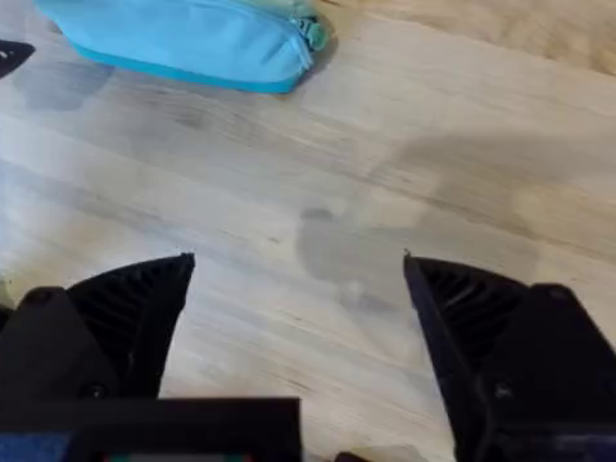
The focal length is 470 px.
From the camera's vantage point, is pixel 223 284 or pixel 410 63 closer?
pixel 410 63

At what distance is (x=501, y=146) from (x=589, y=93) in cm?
7.5

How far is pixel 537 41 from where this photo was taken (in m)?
0.371

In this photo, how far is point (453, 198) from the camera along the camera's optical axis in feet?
1.303

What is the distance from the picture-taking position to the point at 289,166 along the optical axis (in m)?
0.418

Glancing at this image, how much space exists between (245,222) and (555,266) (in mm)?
265

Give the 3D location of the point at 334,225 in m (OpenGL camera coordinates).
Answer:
(0.023, 0.005, -0.418)

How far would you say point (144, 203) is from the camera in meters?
0.448

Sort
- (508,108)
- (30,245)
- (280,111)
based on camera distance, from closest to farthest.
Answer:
(508,108) → (280,111) → (30,245)

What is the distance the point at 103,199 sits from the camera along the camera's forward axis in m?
0.455

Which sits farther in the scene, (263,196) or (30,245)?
(30,245)

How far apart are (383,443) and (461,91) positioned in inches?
12.60

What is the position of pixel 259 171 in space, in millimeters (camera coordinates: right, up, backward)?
(-44, 54, -423)

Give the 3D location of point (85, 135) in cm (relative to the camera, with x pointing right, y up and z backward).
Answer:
(-21.6, 9.3, -44.9)

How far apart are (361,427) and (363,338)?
8.7 cm

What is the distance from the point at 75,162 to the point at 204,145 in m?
0.137

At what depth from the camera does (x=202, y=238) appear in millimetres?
442

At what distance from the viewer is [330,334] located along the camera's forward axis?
433 millimetres

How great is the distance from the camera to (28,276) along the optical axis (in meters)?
0.483

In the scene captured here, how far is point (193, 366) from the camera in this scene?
18.22 inches

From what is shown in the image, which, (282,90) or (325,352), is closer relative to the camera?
(282,90)

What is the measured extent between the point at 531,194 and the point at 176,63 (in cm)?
31.1

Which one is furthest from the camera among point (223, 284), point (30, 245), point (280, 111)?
point (30, 245)
